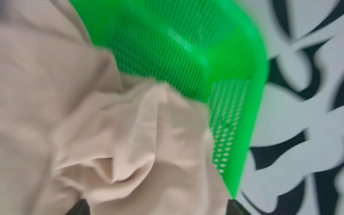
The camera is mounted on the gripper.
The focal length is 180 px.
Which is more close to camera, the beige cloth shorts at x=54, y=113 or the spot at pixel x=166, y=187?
beige cloth shorts at x=54, y=113
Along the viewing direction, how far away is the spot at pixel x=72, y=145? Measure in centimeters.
13.2
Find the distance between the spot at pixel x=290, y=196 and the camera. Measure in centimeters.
29.3
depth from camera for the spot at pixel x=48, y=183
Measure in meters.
0.127
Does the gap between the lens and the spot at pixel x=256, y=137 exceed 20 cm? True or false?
true
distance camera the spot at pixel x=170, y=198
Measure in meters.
0.169
